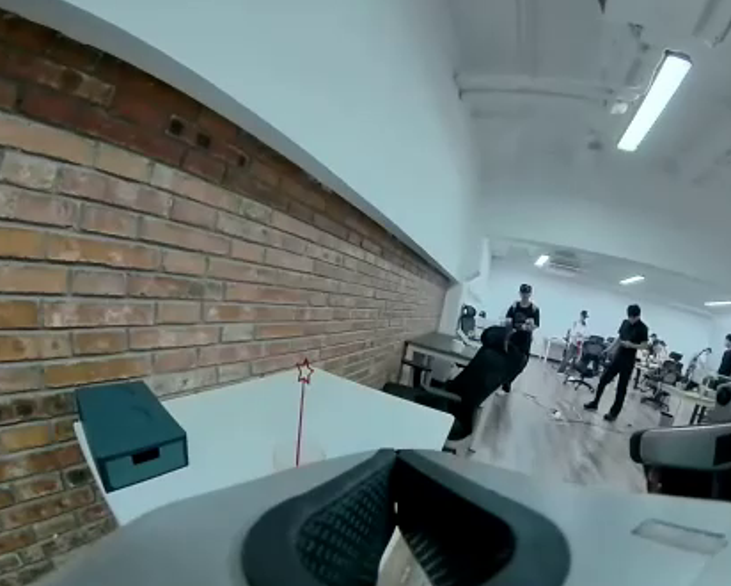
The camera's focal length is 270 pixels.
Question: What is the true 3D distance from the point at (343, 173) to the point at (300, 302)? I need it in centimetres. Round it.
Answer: 46 cm

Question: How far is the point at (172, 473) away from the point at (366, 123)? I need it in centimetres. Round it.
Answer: 108 cm

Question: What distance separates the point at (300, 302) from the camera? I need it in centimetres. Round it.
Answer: 96 cm

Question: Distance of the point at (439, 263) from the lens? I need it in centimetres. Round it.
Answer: 213 cm

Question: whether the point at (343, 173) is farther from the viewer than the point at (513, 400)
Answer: No

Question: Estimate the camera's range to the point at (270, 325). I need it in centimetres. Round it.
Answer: 85 cm

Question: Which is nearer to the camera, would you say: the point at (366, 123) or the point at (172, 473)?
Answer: The point at (172, 473)

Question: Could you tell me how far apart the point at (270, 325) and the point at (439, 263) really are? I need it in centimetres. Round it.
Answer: 161 cm

